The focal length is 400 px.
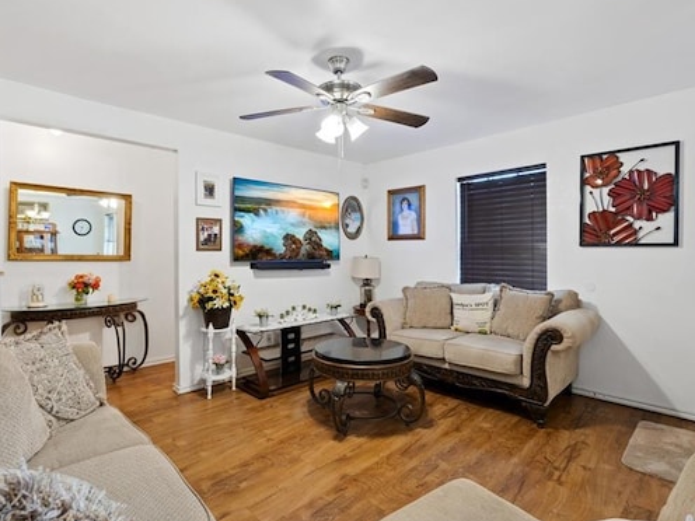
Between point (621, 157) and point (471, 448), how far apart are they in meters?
2.60

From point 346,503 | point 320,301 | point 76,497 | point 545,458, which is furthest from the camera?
point 320,301

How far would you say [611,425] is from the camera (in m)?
3.02

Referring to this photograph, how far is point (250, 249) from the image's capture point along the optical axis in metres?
3.96

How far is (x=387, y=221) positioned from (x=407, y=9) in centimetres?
316

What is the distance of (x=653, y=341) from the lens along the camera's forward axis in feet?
10.9

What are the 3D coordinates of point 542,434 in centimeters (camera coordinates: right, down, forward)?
(131, 118, 282)

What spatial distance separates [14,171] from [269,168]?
7.75 ft

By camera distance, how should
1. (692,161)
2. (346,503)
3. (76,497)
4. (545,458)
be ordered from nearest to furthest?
(76,497)
(346,503)
(545,458)
(692,161)

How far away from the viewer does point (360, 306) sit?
16.2 ft

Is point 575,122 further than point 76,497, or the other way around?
point 575,122

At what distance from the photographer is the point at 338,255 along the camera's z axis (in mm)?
4910

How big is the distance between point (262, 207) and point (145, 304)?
1770 millimetres

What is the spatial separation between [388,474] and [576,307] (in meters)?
2.25

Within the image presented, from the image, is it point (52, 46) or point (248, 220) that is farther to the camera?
point (248, 220)

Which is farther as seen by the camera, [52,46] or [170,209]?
[170,209]

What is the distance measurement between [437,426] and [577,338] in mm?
1144

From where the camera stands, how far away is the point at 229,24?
6.52 feet

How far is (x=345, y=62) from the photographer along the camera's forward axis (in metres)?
2.37

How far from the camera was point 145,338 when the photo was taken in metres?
4.28

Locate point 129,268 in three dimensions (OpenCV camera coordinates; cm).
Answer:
(-241, 8, 417)

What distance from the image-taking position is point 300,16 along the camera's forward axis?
6.36 ft

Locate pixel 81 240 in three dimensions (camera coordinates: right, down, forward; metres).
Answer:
(-2.71, -0.21, 3.81)
